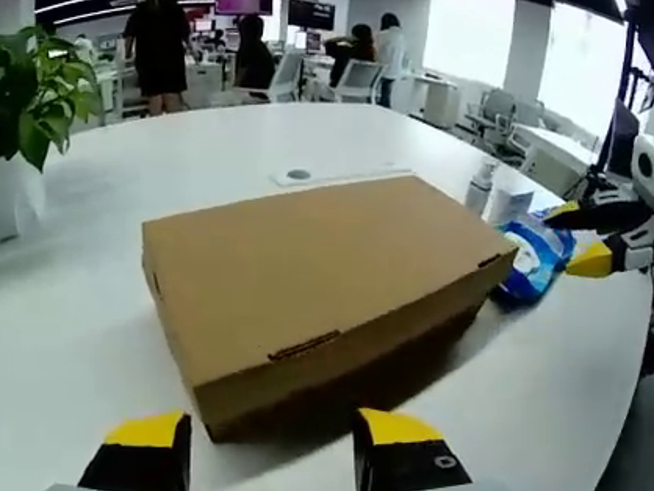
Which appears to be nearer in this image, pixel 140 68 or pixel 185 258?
pixel 185 258

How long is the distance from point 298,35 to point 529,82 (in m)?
3.330

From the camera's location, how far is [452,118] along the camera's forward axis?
458.9cm

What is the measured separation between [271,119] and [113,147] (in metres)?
0.427

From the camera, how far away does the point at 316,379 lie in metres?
0.184

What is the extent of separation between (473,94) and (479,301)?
17.519ft

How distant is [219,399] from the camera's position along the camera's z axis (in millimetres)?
148

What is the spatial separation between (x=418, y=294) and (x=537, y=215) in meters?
0.403

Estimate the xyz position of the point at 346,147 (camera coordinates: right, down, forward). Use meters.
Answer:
(0.048, -0.218, 0.719)

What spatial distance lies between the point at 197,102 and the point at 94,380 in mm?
3144

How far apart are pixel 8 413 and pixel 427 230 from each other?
1.281 ft

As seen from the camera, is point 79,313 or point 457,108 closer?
point 79,313

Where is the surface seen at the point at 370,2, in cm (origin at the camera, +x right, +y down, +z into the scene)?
(109.7, -495.8, 539.6)

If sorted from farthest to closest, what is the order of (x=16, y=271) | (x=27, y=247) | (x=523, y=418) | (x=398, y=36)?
(x=398, y=36)
(x=27, y=247)
(x=16, y=271)
(x=523, y=418)

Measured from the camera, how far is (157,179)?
1.634 ft

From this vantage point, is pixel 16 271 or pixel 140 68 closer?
pixel 16 271

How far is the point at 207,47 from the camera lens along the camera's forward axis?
3.395 meters

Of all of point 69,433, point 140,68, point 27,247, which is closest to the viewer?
point 69,433

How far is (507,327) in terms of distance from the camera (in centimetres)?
32.3

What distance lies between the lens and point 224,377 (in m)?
0.143

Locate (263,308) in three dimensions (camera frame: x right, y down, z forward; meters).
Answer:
(-0.035, 0.035, 0.181)

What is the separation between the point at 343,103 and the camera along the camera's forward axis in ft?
3.812

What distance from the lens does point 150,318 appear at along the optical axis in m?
0.265
